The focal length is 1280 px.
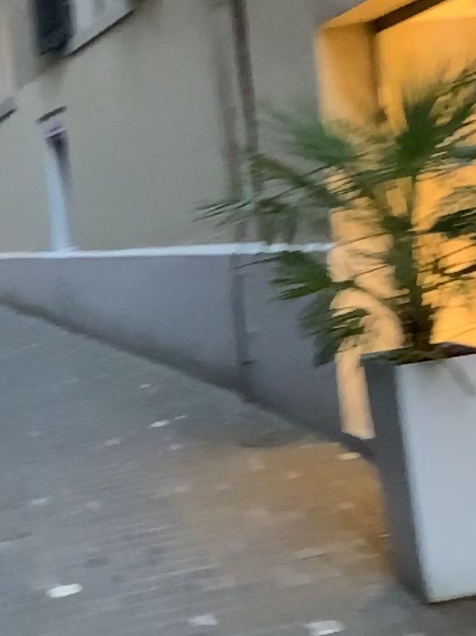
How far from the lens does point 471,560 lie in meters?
3.77

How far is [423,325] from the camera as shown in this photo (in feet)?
12.4

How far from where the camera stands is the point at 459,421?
3.73m

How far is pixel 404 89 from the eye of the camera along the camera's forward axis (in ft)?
13.2

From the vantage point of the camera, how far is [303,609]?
3824 mm
